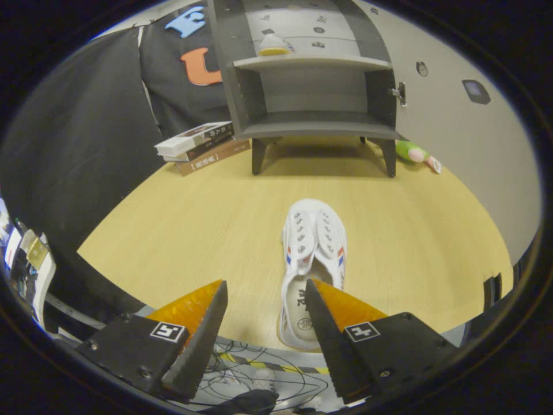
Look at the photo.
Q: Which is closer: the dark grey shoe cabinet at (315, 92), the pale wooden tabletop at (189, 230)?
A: The pale wooden tabletop.
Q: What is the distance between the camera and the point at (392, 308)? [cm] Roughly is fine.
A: 15 cm.
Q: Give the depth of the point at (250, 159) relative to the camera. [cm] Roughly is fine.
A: 54 cm.
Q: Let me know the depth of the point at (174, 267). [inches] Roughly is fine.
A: 9 in.
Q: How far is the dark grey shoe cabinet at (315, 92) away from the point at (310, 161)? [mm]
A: 294 mm.
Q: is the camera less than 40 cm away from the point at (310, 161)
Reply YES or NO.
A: NO.
